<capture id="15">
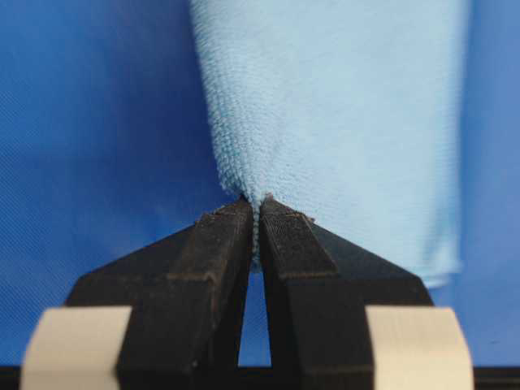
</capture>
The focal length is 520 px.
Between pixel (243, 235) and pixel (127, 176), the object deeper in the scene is pixel (127, 176).
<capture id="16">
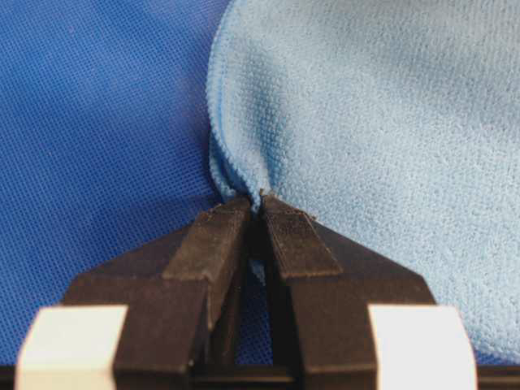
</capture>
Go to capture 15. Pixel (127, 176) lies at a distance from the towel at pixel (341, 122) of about 10.1 centimetres.
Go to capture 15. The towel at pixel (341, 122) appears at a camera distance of 23.3 centimetres.
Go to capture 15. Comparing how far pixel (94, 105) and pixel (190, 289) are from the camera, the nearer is pixel (190, 289).
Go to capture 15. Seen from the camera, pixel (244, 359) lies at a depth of 23.8 centimetres.
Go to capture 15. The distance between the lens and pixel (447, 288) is 24.0 centimetres.
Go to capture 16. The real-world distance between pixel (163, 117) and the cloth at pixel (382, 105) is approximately 7.0 centimetres.
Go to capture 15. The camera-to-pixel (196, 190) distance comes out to 23.9 centimetres.
